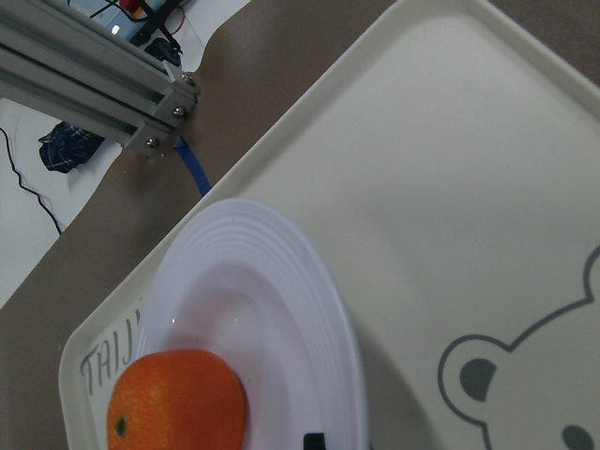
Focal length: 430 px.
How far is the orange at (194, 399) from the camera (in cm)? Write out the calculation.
Actual span ≈ 6.1 cm
Edge pixels: (111, 399), (245, 399)
Apparent span = 245 - 111 = 134 px
Distance from the camera = focal length * actual span / apparent span = 430 * 6.1 / 134 = 19.6 cm
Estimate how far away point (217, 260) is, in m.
0.203
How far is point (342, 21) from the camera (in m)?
0.262
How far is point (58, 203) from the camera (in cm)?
64.0
